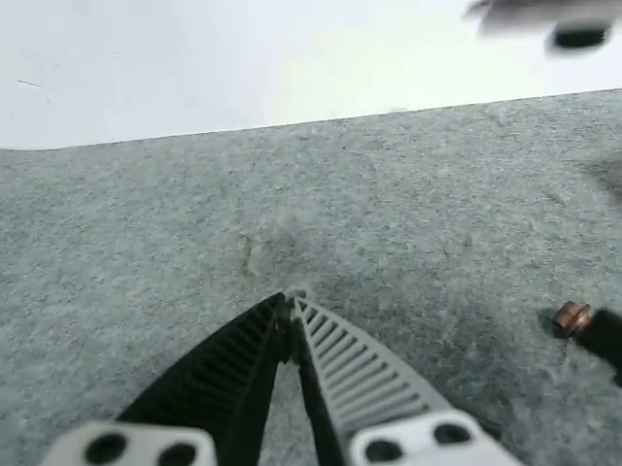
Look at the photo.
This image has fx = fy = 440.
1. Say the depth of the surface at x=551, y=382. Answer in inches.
around 8.1 inches
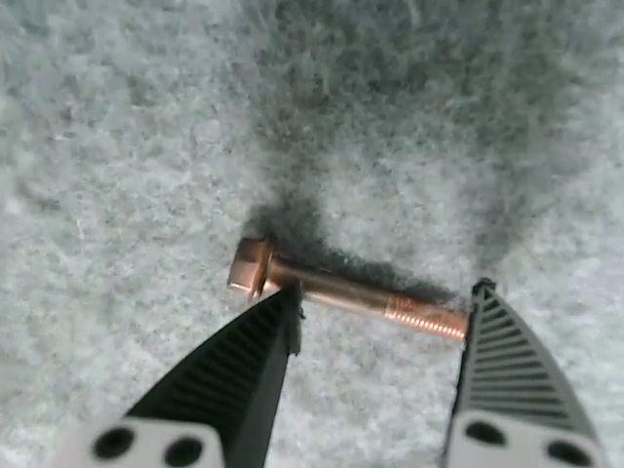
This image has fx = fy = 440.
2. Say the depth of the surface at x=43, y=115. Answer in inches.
around 4.2 inches
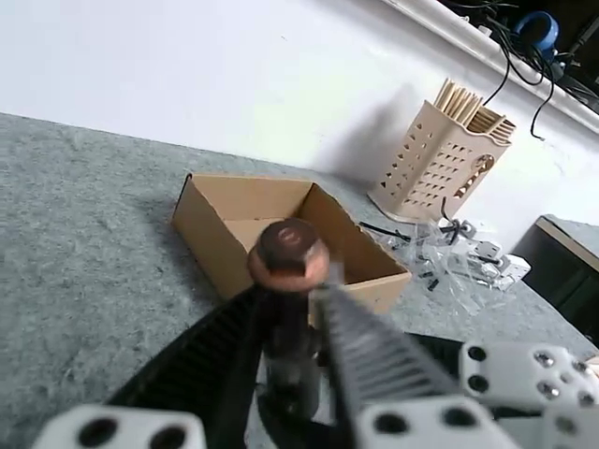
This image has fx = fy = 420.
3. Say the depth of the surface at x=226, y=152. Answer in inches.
around 21.0 inches
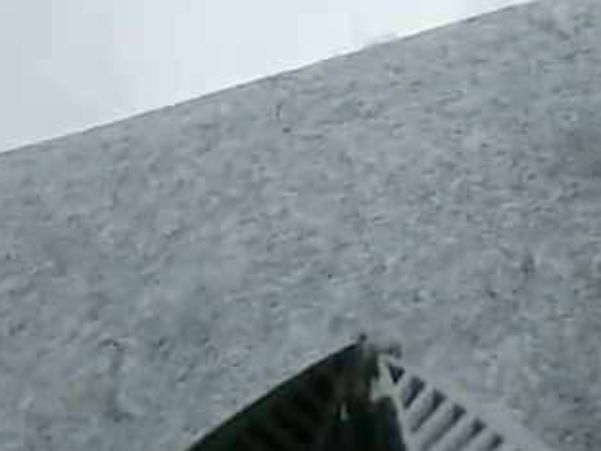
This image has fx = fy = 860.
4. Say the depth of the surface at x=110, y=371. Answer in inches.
around 12.5 inches
